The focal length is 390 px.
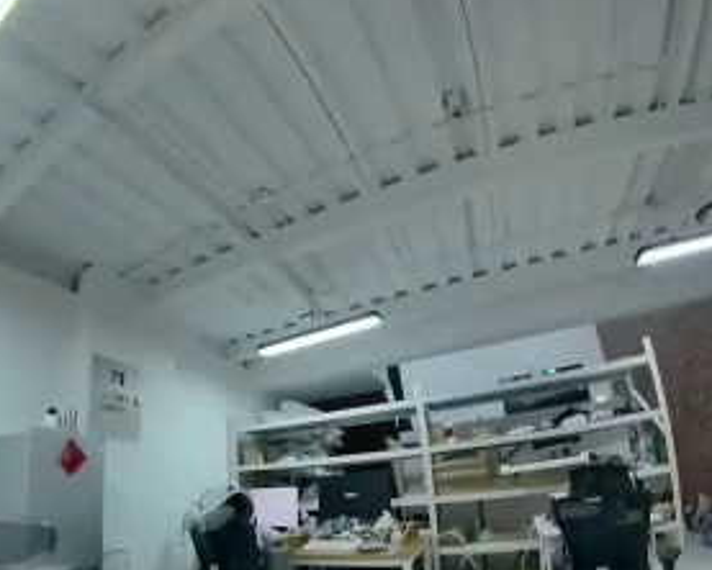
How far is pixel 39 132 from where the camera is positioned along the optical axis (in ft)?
5.387

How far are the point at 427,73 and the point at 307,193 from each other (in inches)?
43.66

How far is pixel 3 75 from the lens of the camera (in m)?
1.330

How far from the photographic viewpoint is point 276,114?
2213mm

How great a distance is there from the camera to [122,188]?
2214 mm

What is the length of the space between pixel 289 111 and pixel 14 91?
4.883ft

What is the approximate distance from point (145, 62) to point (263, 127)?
82.9cm

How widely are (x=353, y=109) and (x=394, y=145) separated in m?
0.410

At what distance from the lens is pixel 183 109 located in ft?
6.493

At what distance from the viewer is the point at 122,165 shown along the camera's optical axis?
6.811 ft

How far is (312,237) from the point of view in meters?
2.965

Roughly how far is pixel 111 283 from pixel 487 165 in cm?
302.1

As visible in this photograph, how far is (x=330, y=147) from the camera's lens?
8.281ft

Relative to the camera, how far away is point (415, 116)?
2.473 meters

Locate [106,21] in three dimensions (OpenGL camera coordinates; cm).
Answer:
(-99.4, 126.2, -140.0)

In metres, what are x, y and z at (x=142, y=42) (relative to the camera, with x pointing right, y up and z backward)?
(-0.853, 1.144, -1.482)

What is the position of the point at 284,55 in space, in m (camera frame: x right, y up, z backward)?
(-0.303, 1.200, -1.932)
